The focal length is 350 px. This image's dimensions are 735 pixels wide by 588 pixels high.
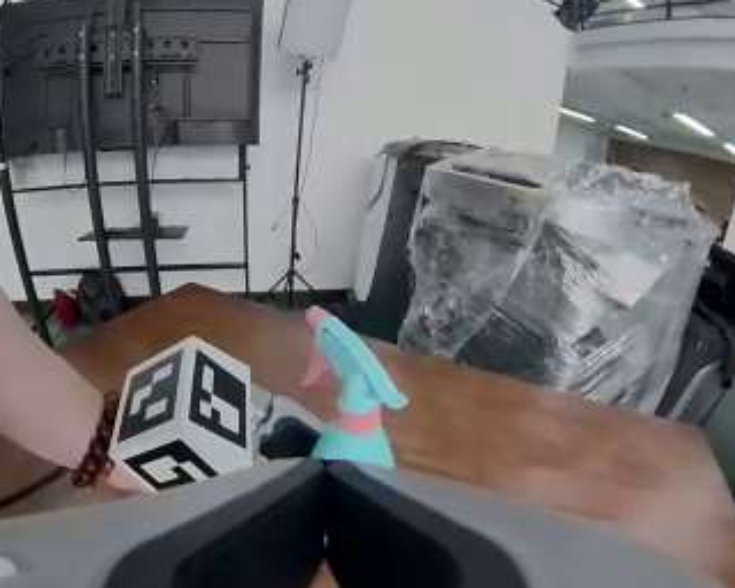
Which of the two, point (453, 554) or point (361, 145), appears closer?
point (453, 554)

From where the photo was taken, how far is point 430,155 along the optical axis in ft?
3.93

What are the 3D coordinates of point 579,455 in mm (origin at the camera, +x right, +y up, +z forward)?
(269, -202, 387)

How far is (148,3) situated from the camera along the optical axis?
900mm

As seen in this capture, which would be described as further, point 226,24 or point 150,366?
point 226,24

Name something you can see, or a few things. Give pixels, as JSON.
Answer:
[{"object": "bottle", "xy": [354, 432]}]

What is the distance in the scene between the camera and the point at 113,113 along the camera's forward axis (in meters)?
1.00

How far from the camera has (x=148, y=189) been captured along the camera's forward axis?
113.5 centimetres

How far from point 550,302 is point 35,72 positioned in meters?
1.79

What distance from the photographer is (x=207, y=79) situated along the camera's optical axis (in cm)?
112.1

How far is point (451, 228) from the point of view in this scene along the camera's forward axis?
72.9cm

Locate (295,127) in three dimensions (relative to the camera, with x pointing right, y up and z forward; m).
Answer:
(-0.314, 0.750, 1.440)

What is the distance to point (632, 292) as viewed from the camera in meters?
0.54

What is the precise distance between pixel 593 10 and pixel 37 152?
5.07 metres

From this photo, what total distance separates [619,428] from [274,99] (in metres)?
1.57

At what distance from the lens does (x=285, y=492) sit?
0.08 metres

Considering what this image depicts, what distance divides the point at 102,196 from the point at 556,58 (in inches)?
113.34
